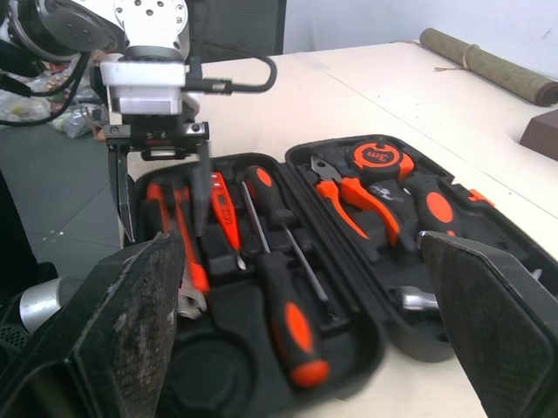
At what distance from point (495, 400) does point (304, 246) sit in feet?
0.647

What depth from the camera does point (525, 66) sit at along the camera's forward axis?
2.137 ft

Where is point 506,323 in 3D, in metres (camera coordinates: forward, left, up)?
(0.063, -0.042, -0.021)

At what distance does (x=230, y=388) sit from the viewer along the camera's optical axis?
0.184m

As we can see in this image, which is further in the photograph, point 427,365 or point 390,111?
point 390,111

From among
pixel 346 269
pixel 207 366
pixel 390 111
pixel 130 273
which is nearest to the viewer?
pixel 130 273

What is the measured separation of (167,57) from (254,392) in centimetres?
21.8

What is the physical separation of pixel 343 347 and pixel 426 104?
449 mm

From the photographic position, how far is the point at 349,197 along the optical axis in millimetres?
311

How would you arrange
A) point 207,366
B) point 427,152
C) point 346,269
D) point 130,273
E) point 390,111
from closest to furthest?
1. point 130,273
2. point 207,366
3. point 346,269
4. point 427,152
5. point 390,111

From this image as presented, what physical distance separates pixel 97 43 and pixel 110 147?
80 mm

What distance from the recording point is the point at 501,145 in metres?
0.431

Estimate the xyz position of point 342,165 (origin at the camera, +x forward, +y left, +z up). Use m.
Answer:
(0.349, -0.063, 0.045)

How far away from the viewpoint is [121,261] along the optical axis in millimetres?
72

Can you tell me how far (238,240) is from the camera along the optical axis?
26.6cm

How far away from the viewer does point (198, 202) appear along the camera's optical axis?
26.8 cm

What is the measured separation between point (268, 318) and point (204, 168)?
12.8cm

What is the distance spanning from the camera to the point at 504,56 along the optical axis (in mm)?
681

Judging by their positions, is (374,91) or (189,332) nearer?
(189,332)

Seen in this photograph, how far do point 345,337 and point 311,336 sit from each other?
25mm

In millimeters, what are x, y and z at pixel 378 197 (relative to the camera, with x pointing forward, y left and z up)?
(306, -88, 10)

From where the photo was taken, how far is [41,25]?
264 millimetres
